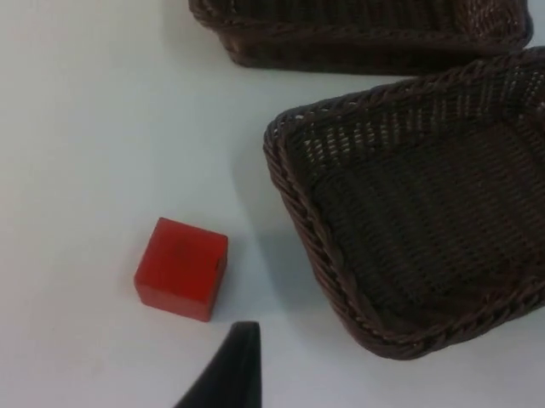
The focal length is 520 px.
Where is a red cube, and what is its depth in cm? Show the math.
Pixel: (180, 271)
Edge pixels: (168, 310), (193, 227)
Size in the image = √((193 - 168)² + (310 - 227)²) = 87 px
Real size ≈ 6.1 cm
Distance from the camera = focal length · real size / size in the image = 520 · 6.1 / 87 = 36.5 cm
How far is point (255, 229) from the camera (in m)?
0.407
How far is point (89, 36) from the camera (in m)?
0.480
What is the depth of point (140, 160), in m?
0.425
